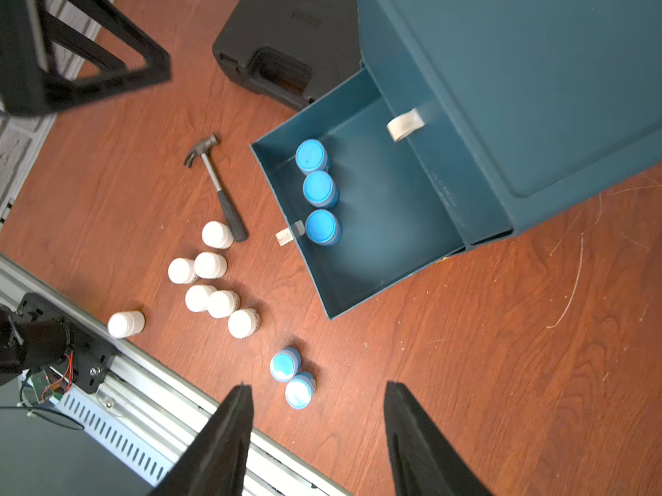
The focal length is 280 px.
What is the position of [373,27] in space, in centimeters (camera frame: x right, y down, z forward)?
(3.1, -14.9, 20.0)

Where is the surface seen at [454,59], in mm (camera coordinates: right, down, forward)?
(73, -104, 165)

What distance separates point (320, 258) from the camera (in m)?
0.316

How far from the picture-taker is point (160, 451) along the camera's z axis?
0.385 meters

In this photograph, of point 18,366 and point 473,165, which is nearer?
point 473,165

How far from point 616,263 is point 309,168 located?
368 mm

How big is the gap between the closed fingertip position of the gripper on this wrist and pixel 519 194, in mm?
137

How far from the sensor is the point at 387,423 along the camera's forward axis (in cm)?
9.5

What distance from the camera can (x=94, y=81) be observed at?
0.503ft

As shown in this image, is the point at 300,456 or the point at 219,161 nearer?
the point at 300,456

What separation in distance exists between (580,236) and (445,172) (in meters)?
0.263

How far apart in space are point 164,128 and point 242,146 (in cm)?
14.9

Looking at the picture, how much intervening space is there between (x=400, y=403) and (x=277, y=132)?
10.37 inches

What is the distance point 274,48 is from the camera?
36.5cm

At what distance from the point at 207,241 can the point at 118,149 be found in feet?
0.853

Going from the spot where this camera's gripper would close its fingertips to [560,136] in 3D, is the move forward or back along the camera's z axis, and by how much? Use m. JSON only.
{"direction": "forward", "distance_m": 0.055}

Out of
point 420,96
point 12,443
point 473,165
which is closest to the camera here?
point 473,165

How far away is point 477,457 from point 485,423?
3.7 centimetres

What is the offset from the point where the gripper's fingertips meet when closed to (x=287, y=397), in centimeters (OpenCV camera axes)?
(-5.1, 11.9, 24.2)

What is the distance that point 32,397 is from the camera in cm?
40.5

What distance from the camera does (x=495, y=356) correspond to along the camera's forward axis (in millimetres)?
341

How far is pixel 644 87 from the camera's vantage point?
5.82 inches

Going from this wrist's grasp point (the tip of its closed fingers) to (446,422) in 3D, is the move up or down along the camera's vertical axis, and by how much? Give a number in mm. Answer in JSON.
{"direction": "down", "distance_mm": 146}

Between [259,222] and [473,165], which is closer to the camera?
[473,165]

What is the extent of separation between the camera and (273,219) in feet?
1.330

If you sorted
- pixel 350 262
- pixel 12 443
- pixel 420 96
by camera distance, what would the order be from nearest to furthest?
pixel 420 96 < pixel 350 262 < pixel 12 443

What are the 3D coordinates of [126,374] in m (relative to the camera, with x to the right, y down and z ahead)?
(-0.306, 0.176, 0.409)
